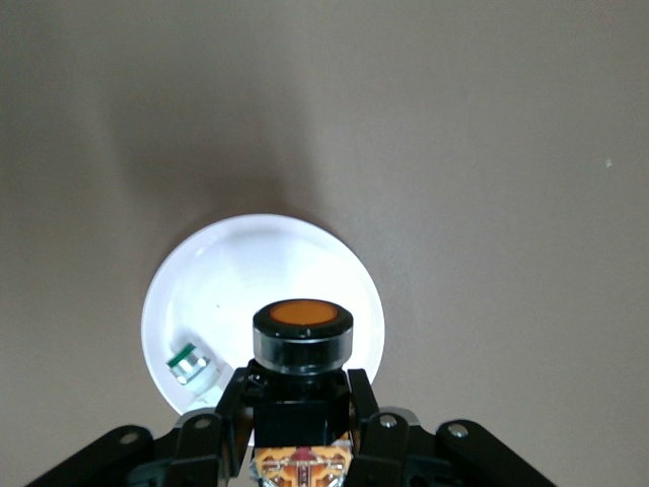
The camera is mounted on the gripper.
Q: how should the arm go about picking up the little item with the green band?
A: grip it gently around its sides
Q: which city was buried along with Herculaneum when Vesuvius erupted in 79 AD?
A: Pompeii was buried in that eruption.
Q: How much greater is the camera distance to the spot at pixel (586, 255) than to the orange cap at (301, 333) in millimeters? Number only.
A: 201
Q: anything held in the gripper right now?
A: yes, a black cylinder with an orange disc on its end
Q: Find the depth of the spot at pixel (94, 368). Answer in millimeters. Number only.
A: 313
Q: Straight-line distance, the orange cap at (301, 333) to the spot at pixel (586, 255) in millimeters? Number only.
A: 301
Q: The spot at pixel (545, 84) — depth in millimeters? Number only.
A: 303
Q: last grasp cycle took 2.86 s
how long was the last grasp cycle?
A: 2.86 s
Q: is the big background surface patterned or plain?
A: plain, no pattern
